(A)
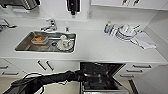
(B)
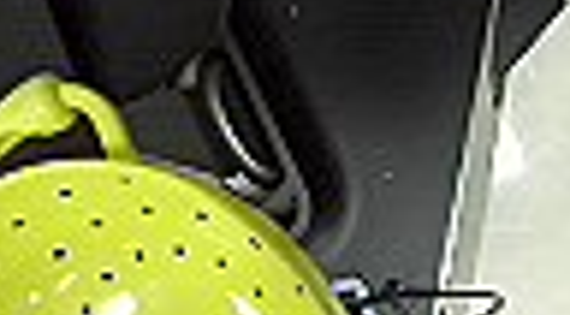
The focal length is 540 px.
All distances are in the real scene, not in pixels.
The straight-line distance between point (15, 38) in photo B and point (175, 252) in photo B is 53.5 cm.
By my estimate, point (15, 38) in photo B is 59.2 cm from the camera.
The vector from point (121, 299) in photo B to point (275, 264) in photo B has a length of 5.0 cm.
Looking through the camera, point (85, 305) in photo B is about 15.9 cm away.
